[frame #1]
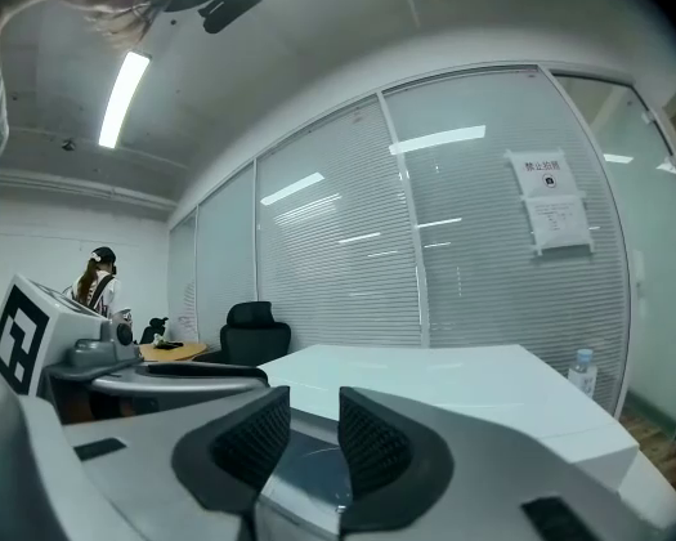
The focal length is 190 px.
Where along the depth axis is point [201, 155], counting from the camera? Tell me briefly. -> Point [201, 155] sits about 198.2 centimetres away.
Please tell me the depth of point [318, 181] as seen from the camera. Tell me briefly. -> Its depth is about 113.9 centimetres.
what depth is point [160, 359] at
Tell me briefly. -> Somewhere near 101.9 centimetres.
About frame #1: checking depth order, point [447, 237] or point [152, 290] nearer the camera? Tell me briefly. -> That's point [447, 237].
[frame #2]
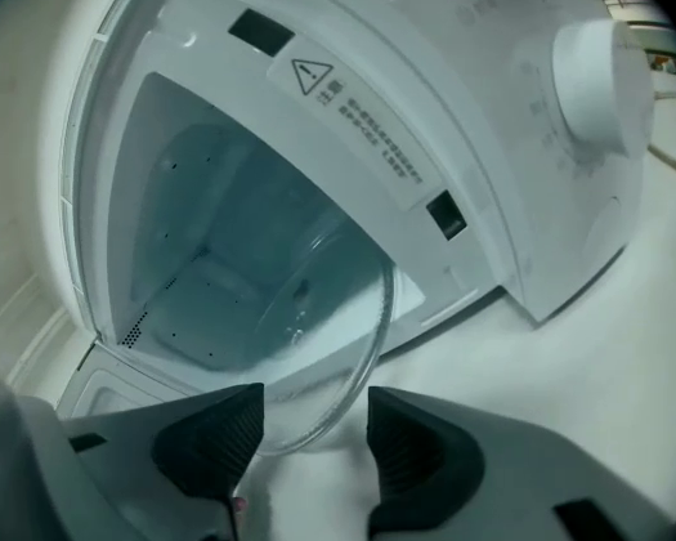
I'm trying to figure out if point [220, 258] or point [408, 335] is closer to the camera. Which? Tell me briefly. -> That would be point [408, 335].
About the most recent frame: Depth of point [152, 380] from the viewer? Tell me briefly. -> About 15.4 centimetres from the camera.
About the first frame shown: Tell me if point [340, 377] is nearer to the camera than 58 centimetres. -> yes
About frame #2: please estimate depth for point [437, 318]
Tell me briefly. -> Estimated at 12.2 centimetres.
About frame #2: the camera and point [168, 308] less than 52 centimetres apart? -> yes
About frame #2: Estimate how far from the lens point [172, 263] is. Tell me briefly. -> It's roughly 25.8 centimetres from the lens.
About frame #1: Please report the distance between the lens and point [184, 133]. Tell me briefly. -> About 181.1 centimetres.
